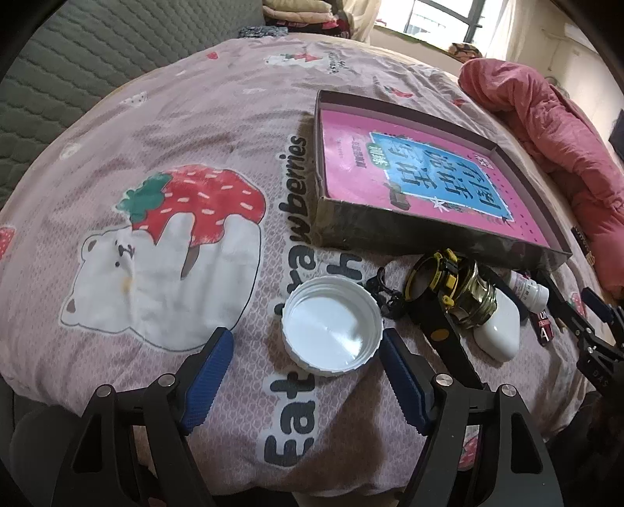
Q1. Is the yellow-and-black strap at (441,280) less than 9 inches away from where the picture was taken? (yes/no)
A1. yes

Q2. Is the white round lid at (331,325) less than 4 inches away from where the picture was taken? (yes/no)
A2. no

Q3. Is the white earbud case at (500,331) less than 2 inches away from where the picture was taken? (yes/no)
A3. no

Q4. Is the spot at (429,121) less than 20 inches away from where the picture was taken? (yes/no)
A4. yes

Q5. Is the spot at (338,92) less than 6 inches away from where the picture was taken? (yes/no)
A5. no

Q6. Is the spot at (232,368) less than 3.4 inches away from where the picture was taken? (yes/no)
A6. no

